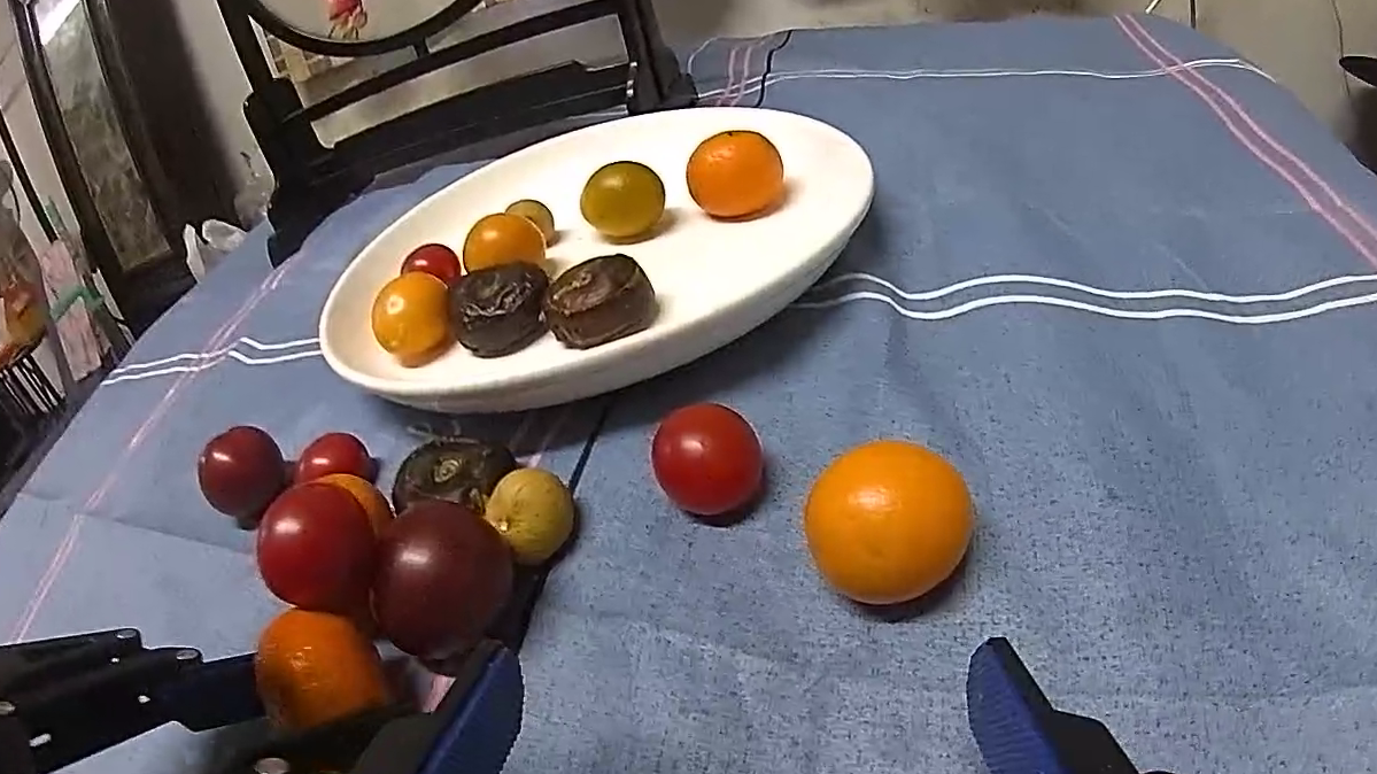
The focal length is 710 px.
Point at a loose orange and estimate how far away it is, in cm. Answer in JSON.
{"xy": [888, 521], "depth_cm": 14.8}
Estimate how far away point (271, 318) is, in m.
0.389
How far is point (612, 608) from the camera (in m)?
0.182
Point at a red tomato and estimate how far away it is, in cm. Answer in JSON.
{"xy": [706, 458], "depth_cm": 18.7}
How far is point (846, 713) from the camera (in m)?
0.149
